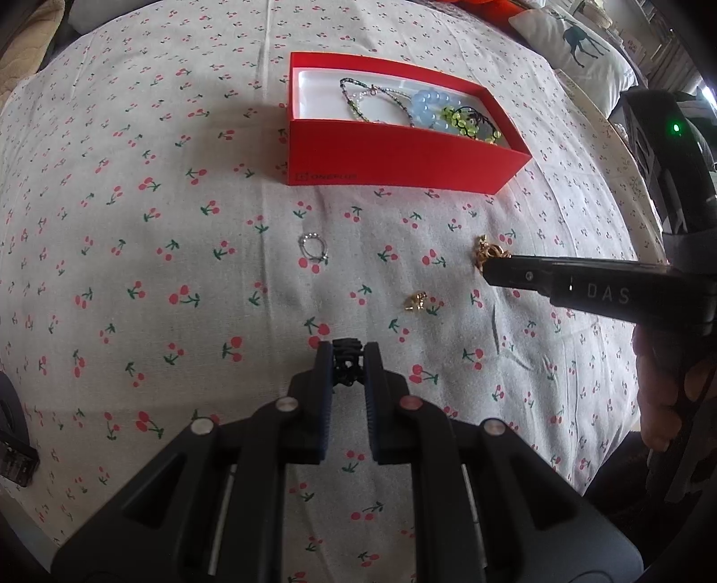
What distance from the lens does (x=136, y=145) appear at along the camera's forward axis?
0.491ft

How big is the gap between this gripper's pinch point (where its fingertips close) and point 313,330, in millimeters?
23

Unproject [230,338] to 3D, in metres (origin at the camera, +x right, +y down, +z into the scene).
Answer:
(-0.060, 0.029, 0.133)

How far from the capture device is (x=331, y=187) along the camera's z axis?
0.581 ft

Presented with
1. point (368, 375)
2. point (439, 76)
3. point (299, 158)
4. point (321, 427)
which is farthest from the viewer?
point (439, 76)

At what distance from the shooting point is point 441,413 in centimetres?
7.0

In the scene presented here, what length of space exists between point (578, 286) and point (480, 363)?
3.54 inches

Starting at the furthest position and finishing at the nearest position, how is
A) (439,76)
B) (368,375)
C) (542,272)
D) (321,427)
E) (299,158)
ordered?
(439,76), (299,158), (542,272), (368,375), (321,427)

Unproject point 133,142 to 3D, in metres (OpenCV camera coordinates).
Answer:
(-0.170, -0.112, 0.150)

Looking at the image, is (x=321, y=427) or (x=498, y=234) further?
(x=498, y=234)

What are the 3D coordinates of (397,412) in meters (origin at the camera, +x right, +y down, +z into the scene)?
(0.015, 0.037, 0.072)

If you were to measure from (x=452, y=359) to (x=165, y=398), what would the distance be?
0.539 ft

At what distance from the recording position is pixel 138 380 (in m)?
0.112

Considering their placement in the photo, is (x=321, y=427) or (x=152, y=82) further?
(x=152, y=82)

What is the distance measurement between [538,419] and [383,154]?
0.689ft

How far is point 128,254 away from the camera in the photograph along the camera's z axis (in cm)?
12.9

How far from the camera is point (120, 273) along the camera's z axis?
0.125 meters

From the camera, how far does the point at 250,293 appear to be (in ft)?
0.468

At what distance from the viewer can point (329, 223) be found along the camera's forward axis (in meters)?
0.168

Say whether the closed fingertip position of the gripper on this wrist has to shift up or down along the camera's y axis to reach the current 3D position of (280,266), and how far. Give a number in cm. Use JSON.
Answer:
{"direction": "up", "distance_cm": 4.4}

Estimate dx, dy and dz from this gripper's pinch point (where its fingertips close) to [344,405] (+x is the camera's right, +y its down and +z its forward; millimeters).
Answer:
(0, 28, 1)

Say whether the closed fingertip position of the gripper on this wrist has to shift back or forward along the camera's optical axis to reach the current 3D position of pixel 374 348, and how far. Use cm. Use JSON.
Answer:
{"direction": "back", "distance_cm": 1.9}

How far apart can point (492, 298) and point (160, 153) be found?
262 mm

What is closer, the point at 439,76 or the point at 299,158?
the point at 299,158

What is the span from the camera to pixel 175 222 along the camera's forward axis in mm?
141

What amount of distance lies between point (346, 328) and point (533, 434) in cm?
15.5

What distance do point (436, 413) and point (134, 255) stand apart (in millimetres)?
173
